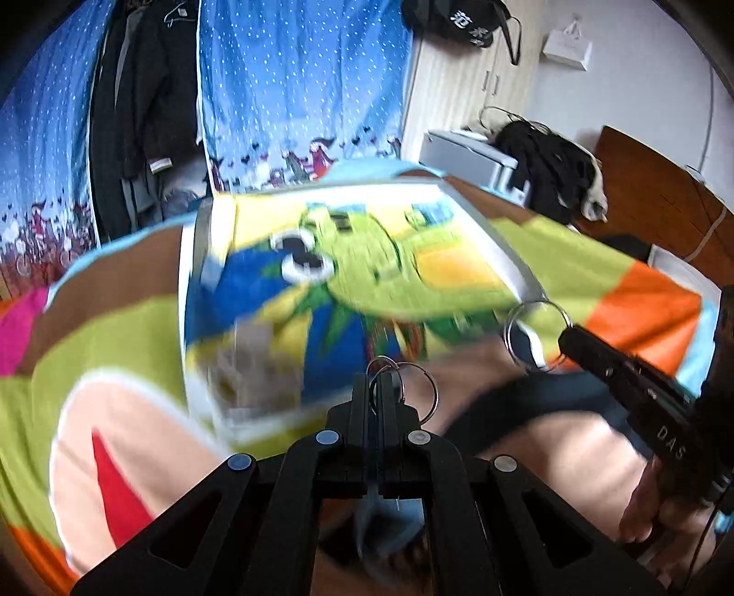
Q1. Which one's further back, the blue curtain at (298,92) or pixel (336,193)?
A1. I'd go with the blue curtain at (298,92).

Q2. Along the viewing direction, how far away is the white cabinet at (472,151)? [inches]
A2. The camera is 28.8 inches from the white cabinet at (472,151).

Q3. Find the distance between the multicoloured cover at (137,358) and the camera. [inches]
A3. Maybe 6.9 inches.

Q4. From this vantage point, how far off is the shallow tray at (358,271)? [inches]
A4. That's 11.4 inches.

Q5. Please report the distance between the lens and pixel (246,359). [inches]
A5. 6.7 inches from the camera.

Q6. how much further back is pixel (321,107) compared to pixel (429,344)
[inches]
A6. 16.8 inches behind.

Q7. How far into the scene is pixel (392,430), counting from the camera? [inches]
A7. Looks like 3.2 inches.

